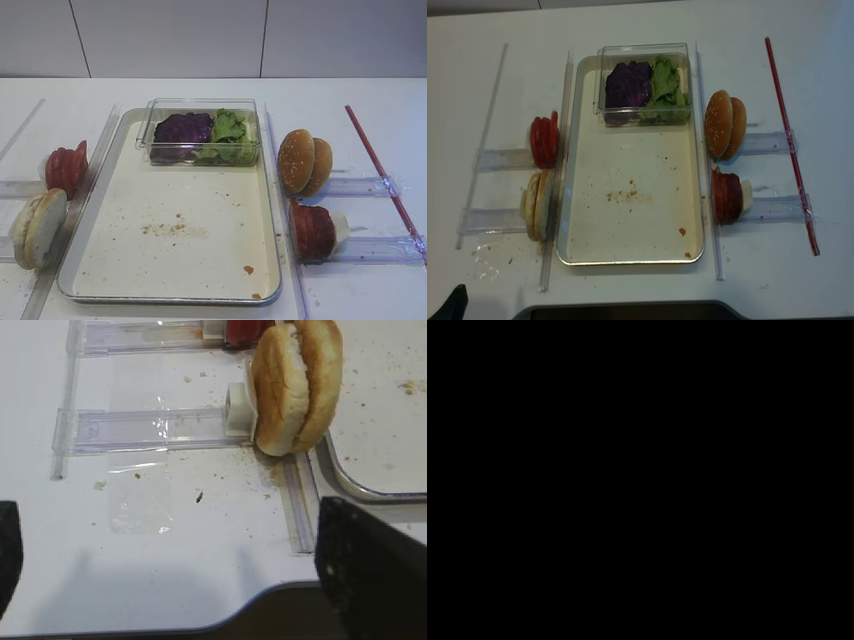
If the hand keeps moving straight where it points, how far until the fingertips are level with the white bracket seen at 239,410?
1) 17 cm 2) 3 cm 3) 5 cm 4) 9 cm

1) 17 cm

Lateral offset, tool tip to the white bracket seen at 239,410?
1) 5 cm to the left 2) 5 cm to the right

2) 5 cm to the right

